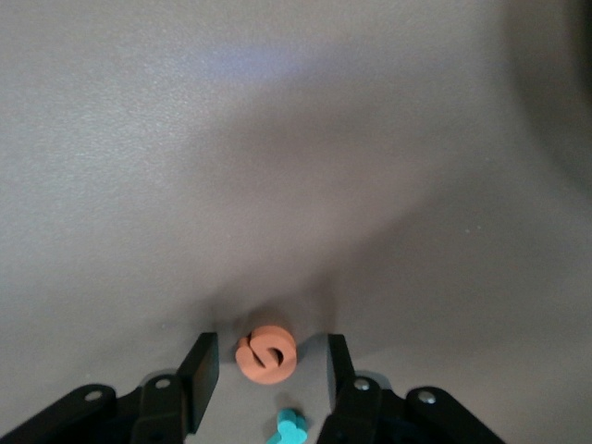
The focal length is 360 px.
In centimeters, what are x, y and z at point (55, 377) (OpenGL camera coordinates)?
(-11.2, -7.1, -16.4)

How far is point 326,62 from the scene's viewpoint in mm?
132

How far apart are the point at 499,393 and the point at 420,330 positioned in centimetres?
5.6

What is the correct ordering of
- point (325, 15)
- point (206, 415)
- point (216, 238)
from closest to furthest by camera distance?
point (325, 15), point (216, 238), point (206, 415)

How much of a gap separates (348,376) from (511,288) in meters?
0.090

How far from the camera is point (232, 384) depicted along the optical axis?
0.167 metres

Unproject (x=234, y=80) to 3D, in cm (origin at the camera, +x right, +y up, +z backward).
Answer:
(-2.4, 5.3, -13.2)

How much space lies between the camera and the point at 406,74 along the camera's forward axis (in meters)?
0.134

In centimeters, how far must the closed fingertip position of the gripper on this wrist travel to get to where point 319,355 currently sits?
2.1

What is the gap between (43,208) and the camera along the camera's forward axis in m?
0.143

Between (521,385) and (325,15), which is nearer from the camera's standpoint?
(325,15)

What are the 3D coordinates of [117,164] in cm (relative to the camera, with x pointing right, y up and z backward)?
(-7.0, 2.3, -13.9)

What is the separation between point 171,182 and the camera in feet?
0.464

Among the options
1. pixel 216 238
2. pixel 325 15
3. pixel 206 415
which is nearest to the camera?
pixel 325 15

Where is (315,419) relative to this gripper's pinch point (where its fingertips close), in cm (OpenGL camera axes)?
(1.9, -3.6, -1.1)

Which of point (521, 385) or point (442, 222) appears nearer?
point (442, 222)

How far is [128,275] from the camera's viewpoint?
15.1 cm

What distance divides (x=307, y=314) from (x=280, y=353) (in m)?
0.022

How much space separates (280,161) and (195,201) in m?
0.038

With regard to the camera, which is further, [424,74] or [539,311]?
[539,311]

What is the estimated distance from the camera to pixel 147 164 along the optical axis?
139 millimetres

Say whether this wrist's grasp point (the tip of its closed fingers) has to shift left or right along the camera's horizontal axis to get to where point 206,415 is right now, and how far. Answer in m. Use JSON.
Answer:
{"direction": "left", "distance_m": 0.033}

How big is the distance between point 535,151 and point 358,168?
2.81 inches

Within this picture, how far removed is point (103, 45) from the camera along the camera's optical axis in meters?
0.128

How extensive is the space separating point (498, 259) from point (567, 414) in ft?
0.318

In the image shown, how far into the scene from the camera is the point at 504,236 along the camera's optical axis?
0.499ft

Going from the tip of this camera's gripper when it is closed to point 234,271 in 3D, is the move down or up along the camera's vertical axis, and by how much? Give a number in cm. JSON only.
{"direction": "up", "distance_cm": 3.9}
